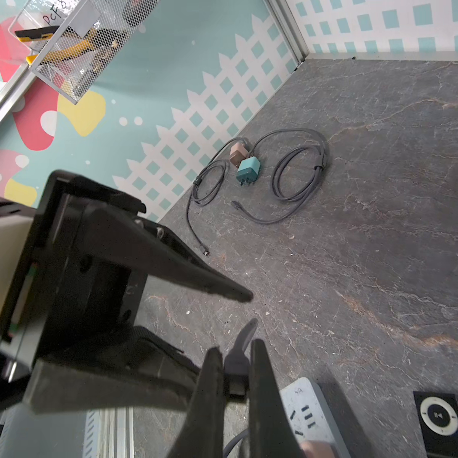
Were the power strip @ (x=310, y=417) dragged directly away from the gripper, would it drift left or right in this view?
(A) right (B) left

A

Which side edge of the image is the power strip @ (x=310, y=417) not close to, left or right?
(A) right (B) left

B

